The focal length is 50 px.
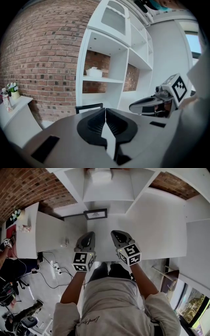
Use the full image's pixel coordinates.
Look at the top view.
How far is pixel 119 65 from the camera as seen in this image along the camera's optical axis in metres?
0.372

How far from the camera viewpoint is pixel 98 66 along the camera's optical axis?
0.550 m

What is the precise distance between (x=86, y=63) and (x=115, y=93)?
42.0 cm

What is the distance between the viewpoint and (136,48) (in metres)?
0.584

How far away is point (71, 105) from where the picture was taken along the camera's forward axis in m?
0.493

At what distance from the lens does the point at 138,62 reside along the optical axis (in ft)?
1.753

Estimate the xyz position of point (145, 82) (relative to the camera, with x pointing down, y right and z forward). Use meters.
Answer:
(-0.025, 0.720, 0.738)

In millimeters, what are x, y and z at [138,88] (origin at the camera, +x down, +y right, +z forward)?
(88, 652, 853)

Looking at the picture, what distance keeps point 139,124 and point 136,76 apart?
114.7cm

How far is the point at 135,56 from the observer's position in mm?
394

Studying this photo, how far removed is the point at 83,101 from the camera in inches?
17.21

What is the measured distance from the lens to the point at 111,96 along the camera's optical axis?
45.4 centimetres

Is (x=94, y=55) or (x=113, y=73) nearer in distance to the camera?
(x=113, y=73)

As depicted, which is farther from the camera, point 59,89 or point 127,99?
point 127,99

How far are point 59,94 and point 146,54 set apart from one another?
1.134m

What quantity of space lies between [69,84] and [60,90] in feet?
0.428

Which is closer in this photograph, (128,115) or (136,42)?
(128,115)
